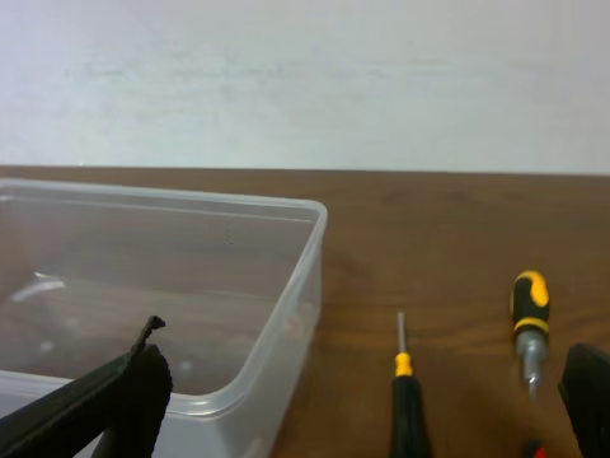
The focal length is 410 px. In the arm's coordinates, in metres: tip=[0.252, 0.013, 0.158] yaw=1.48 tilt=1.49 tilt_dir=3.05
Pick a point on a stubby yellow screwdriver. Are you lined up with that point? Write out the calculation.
Stubby yellow screwdriver: pixel (531, 297)
Going straight down, the gripper lands: below the image
Gap right in the image ≈ 0.130 m
Gap up in the image ≈ 0.198 m
Image right, in the arm's axes = (cos(yaw), sin(yaw)) = (cos(1.48), sin(1.48)) = (0.091, 0.996)
Image up, in the arm's axes = (-sin(yaw), cos(yaw)) = (-0.996, 0.091)
Move = gap right * image right + gap up * image up = 0.130 * (0.091, 0.996) + 0.198 * (-0.996, 0.091) = (-0.185, 0.147) m
Goal = tip + move = (0.252, 0.013) + (-0.185, 0.147) = (0.067, 0.160) m
Distance to move = sqrt((-0.185)^2 + 0.147^2) = 0.236 m
Lined up (within 0.02 m)? 0.236 >= 0.02, so no
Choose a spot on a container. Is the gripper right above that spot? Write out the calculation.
Container: pixel (88, 256)
Going straight down, the gripper lands: below the image
Gap right in the image ≈ -0.250 m
Gap up in the image ≈ 0.236 m
Image right, in the arm's axes = (cos(yaw), sin(yaw)) = (cos(1.48), sin(1.48)) = (0.091, 0.996)
Image up, in the arm's axes = (-sin(yaw), cos(yaw)) = (-0.996, 0.091)
Move = gap right * image right + gap up * image up = -0.250 * (0.091, 0.996) + 0.236 * (-0.996, 0.091) = (-0.258, -0.228) m
Goal = tip + move = (0.252, 0.013) + (-0.258, -0.228) = (-0.006, -0.215) m
Distance to move = sqrt((-0.258)^2 + (-0.228)^2) = 0.344 m
Lined up (within 0.02 m)? 0.344 >= 0.02, so no
